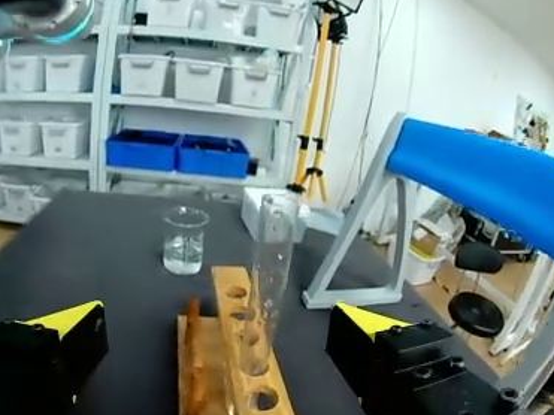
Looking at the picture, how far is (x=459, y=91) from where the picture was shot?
277.2 centimetres

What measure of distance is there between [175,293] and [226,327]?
0.186 metres

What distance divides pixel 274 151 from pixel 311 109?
672mm

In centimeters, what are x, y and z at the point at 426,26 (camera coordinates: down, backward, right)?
(-169.5, -244.1, 153.4)

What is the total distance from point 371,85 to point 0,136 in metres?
2.871

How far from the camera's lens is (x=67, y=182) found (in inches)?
70.82

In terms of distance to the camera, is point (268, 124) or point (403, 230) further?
point (268, 124)

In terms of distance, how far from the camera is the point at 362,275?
0.532m

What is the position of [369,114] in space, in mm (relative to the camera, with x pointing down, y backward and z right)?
(-793, -2585, 827)

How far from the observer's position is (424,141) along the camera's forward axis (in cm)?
31.7

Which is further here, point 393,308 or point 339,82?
point 339,82

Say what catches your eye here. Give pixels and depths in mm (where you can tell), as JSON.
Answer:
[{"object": "beaker", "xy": [185, 239]}, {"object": "test tube", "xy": [272, 248], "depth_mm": 166}]

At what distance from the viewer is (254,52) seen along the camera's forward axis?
6.568 feet

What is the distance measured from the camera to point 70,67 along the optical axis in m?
1.429

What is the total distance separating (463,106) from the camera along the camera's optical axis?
112.20 inches

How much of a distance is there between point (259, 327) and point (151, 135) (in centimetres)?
219.2

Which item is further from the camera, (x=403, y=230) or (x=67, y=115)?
(x=67, y=115)

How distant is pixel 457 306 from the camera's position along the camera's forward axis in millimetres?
1235
